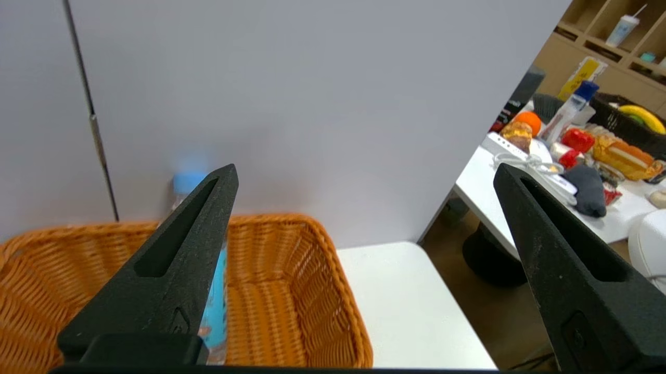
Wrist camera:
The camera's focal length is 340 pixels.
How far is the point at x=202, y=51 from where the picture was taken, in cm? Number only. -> 24
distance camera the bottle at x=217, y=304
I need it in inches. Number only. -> 11
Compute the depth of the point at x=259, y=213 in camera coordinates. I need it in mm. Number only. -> 383
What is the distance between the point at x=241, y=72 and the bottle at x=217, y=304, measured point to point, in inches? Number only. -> 8
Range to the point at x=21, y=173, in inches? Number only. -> 10
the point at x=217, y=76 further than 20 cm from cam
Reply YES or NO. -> YES
